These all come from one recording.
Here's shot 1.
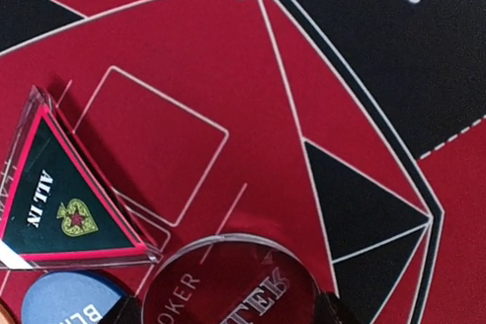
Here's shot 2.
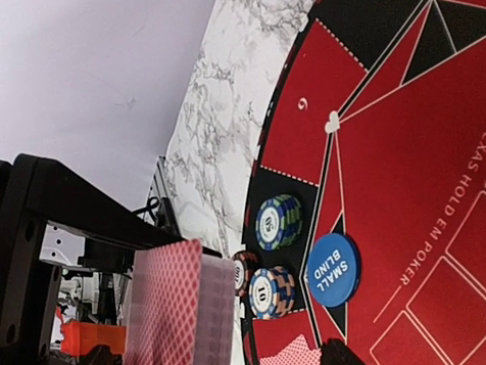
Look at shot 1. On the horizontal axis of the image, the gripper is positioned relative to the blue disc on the right.
